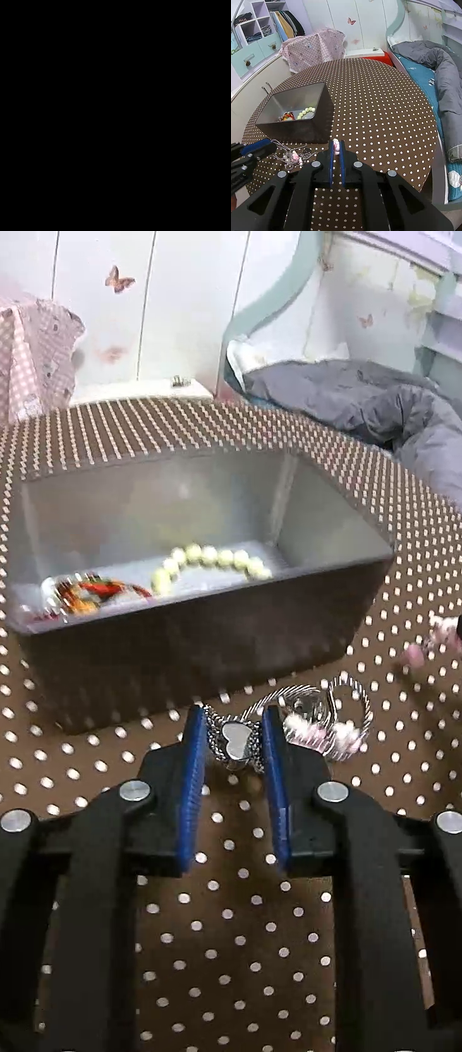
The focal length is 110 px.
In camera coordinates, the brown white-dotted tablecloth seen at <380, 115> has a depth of 20.3 cm.
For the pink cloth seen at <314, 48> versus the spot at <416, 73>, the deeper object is the pink cloth seen at <314, 48>.
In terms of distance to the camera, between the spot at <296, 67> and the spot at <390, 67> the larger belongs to the spot at <296, 67>.
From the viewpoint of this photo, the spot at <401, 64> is 96.3 cm away.
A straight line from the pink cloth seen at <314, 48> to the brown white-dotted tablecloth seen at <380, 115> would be 102.2 cm long.
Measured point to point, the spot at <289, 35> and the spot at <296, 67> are 47.3 cm apart.
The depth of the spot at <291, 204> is 3.8 cm.
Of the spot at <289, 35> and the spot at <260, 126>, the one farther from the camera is the spot at <289, 35>.
